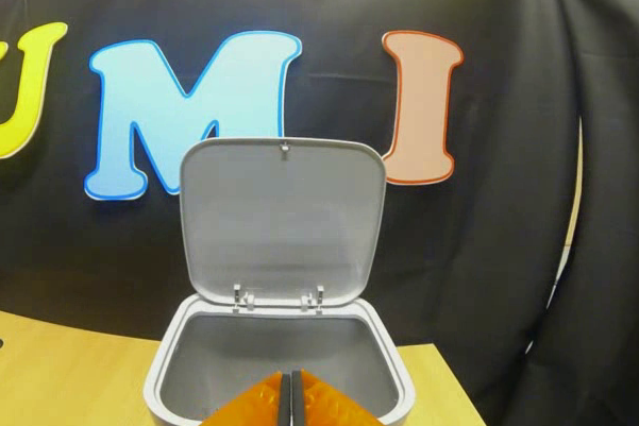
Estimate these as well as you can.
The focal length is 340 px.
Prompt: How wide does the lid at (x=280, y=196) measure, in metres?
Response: About 0.197 m

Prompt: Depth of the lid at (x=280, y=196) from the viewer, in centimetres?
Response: About 31.6 cm

